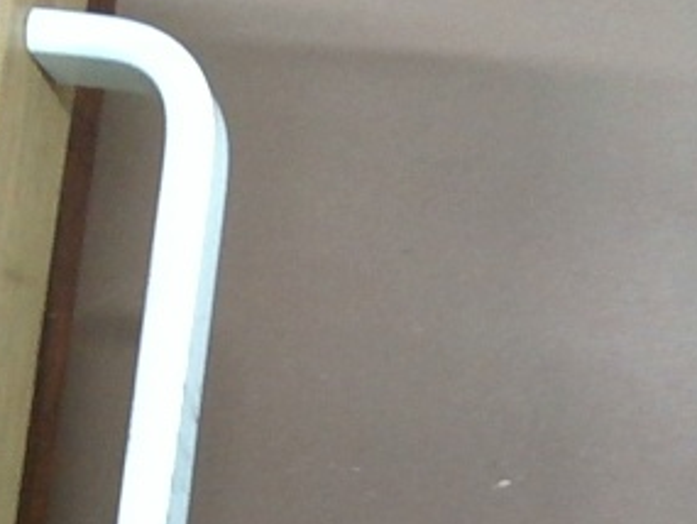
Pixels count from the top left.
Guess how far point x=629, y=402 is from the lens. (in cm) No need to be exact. 27 centimeters
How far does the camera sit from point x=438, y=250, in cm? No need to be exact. 30 centimeters
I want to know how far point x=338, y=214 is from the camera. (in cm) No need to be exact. 30 centimeters
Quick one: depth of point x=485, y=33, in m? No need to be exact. 0.31 meters
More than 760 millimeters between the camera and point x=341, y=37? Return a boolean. false
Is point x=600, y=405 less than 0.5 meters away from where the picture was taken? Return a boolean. true
